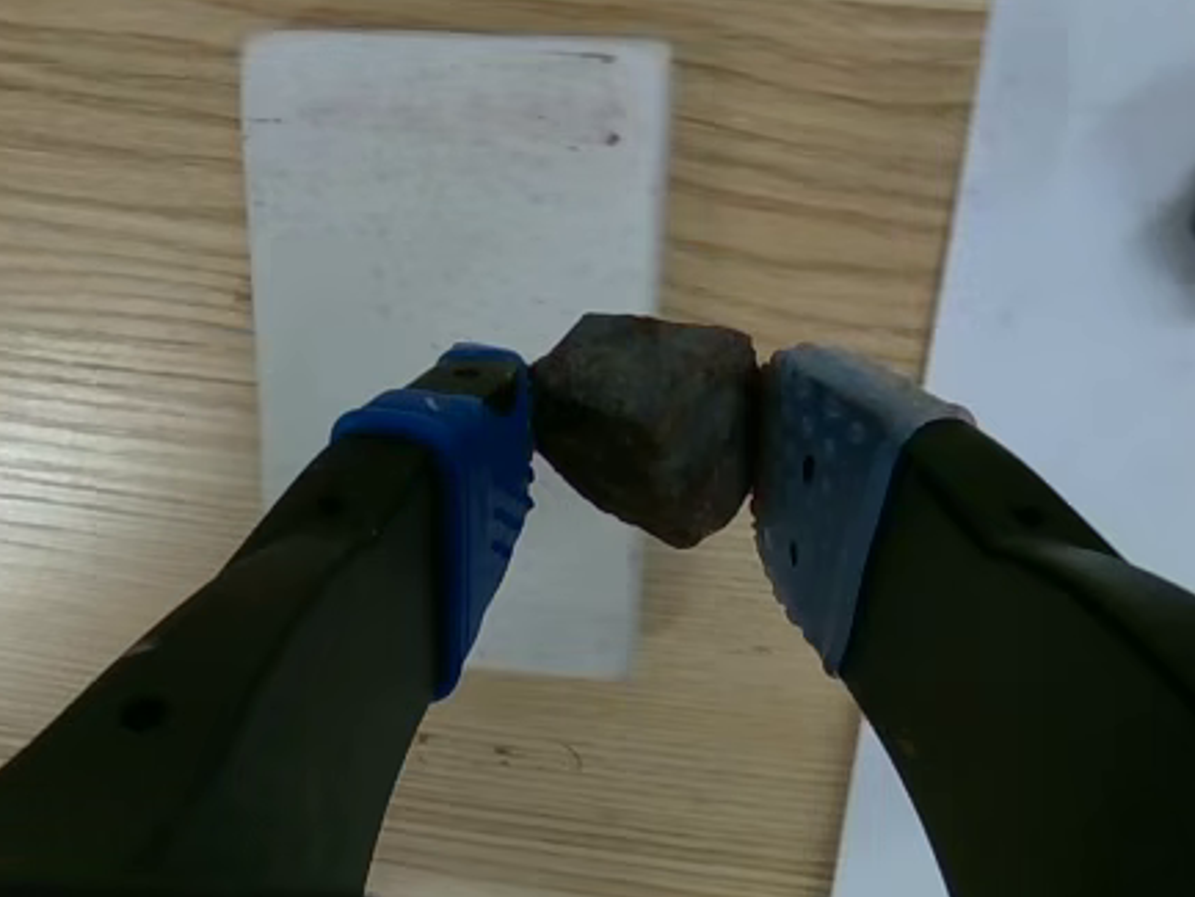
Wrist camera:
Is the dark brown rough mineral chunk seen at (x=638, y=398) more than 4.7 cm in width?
no

